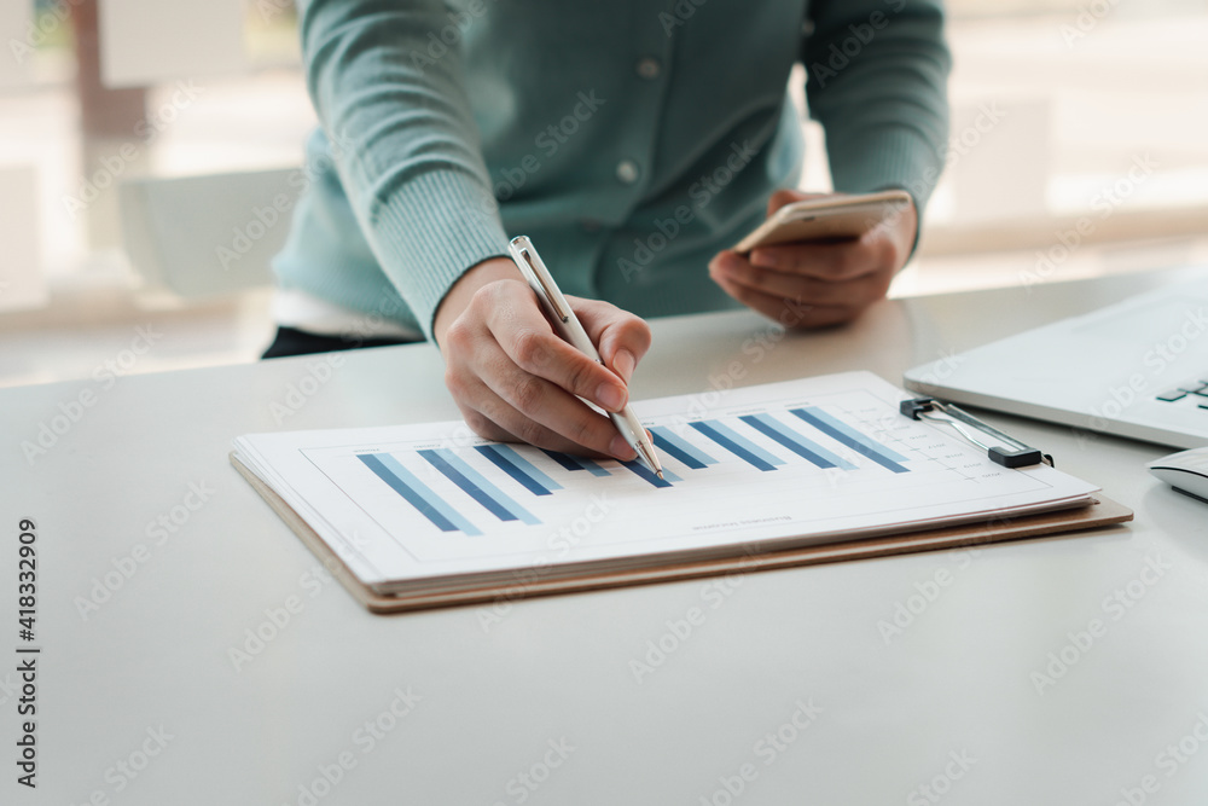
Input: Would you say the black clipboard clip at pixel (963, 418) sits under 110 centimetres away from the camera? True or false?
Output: true
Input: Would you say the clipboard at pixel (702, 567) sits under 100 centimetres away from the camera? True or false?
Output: true
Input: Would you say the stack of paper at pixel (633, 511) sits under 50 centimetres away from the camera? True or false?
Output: false
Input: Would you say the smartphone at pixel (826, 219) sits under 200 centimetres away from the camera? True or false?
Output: true
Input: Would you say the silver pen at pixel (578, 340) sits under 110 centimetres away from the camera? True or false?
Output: true
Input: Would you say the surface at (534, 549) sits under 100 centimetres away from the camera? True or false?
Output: true
